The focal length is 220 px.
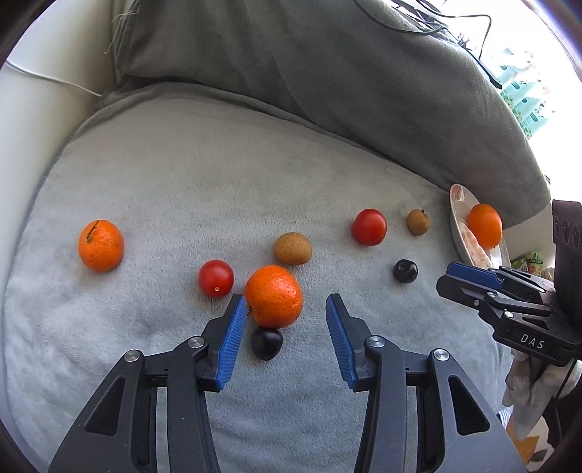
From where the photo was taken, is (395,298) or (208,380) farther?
(395,298)

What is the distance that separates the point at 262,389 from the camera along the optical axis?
5.04 inches

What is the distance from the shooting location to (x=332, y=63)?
0.169 m

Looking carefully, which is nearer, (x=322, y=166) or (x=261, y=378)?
(x=261, y=378)

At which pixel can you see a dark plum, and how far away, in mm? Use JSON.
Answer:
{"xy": [266, 342], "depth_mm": 129}

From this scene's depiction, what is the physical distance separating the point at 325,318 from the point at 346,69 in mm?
237

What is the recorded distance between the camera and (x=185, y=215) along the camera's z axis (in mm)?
163

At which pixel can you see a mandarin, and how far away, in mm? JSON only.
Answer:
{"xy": [274, 295], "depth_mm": 127}

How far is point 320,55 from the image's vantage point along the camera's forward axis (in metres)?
0.163

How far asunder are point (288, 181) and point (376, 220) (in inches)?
3.47

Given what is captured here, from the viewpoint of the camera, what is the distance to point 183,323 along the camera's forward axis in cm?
13.2

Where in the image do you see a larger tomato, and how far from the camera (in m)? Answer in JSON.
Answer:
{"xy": [368, 226], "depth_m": 0.185}

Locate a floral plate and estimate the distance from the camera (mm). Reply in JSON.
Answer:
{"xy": [459, 204], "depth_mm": 287}

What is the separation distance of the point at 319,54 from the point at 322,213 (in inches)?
6.48

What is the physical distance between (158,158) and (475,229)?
433 mm

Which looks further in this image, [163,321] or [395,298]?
[395,298]

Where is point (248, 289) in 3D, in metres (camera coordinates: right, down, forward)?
(-0.024, 0.030, 0.136)

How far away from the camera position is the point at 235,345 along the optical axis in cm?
8.9

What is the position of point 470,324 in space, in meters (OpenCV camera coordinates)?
(0.253, 0.113, 0.214)

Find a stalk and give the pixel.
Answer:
[90, 233]

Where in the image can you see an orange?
(484, 226)

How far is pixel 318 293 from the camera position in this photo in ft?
0.562

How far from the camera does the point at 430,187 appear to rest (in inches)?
11.50
